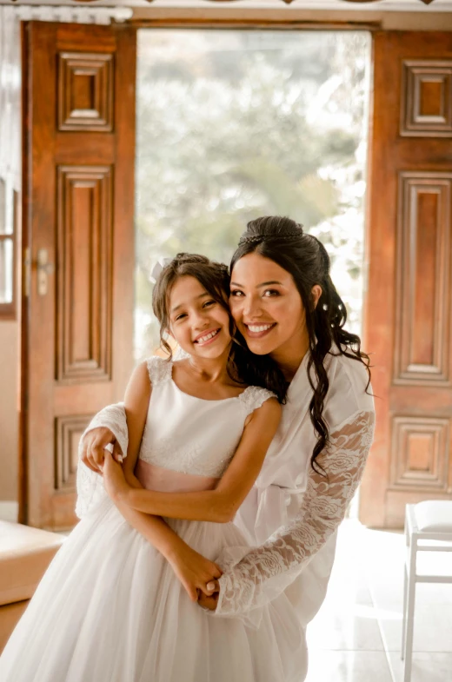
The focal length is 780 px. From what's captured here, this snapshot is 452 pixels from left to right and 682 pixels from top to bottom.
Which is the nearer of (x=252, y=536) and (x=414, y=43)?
(x=252, y=536)

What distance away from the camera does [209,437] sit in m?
1.75

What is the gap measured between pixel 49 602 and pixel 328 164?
8.04m

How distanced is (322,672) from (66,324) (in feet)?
6.90

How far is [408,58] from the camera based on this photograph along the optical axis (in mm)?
3971

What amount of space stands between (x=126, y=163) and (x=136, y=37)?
2.05ft

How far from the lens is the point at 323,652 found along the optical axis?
2.79m

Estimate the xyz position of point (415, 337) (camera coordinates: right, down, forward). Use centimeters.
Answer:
(100, -2, 411)

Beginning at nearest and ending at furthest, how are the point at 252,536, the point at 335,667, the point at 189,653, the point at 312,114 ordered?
1. the point at 189,653
2. the point at 252,536
3. the point at 335,667
4. the point at 312,114

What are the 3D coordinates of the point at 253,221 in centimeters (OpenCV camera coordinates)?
(7, -30, 193)

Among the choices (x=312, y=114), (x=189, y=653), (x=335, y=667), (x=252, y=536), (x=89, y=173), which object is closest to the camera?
(x=189, y=653)

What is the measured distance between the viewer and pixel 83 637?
5.00ft

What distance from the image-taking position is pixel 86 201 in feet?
13.0

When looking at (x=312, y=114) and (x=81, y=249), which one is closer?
(x=81, y=249)

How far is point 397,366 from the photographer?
162 inches

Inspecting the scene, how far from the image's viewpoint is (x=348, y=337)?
208 centimetres

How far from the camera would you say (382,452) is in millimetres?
4117

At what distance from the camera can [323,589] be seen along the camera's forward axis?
2.08 meters

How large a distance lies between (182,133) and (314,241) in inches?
303

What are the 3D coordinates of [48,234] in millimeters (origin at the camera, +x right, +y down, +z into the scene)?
(-878, -528, 3865)

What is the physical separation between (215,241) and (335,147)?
5.87 ft

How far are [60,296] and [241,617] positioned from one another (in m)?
2.58

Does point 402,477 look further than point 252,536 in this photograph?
Yes
